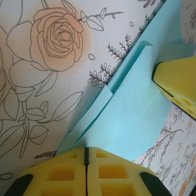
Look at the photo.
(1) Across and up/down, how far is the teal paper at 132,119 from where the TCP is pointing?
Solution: right 35 mm, then up 1 mm
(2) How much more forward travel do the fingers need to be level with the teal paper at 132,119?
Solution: 34 mm
